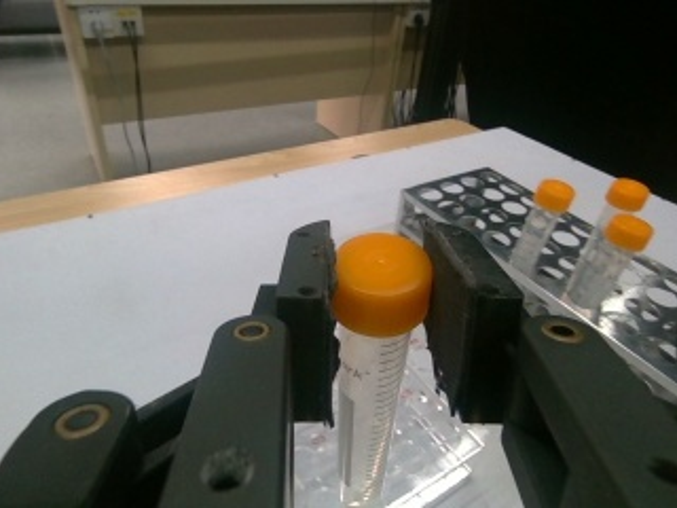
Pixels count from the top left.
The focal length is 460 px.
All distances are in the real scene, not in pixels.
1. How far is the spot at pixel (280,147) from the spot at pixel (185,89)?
0.667 meters
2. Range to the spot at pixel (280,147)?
2.141 meters
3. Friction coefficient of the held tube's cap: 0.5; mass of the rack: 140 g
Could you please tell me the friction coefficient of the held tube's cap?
0.5
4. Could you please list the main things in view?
Capped tubes, a rack, a clear plastic stand, gripper jaws, a table
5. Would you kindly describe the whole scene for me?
A dark two-jawed gripper is holding a clear tube by its orange cap above a white-covered table. To the right, a rack with round holes holds three more tubes with orange caps. Behind the table there is a wooden desk with cables hanging from wall-style sockets.
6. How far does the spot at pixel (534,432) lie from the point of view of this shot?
0.071 meters
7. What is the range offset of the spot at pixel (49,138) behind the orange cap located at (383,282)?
2.098 meters
